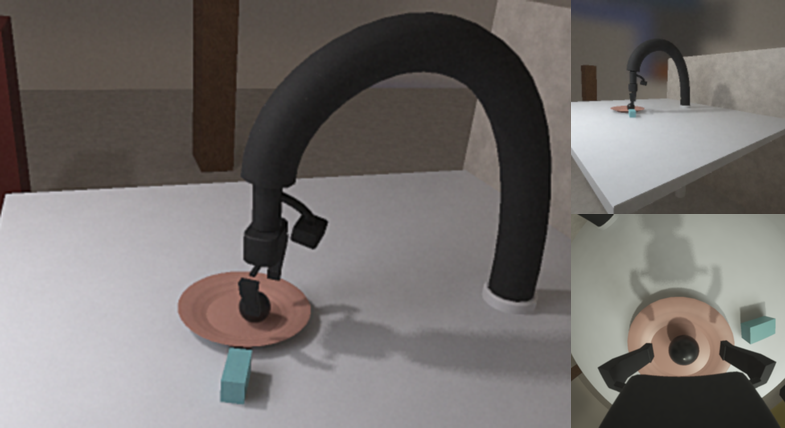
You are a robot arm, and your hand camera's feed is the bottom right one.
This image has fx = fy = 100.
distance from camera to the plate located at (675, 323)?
About 17.2 centimeters

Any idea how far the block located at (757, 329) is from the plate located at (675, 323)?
About 14.8 centimeters

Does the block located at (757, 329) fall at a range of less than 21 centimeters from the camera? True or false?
True

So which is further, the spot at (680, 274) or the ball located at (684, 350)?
The spot at (680, 274)

